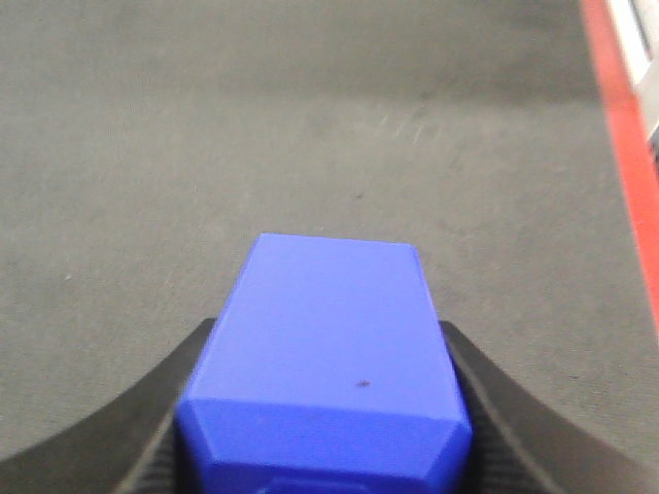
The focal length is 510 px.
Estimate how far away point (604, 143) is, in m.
0.495
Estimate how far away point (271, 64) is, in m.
0.593
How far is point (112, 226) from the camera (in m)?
0.457
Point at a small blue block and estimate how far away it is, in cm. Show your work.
Position in the image: (330, 340)
Endpoints: (197, 363), (452, 363)
Size in pixels = 452 − 197 = 255 px
Real size ≈ 4.6 cm
Depth = focal length × real size ÷ size in pixels = 510 × 4.6 ÷ 255 = 9.2 cm
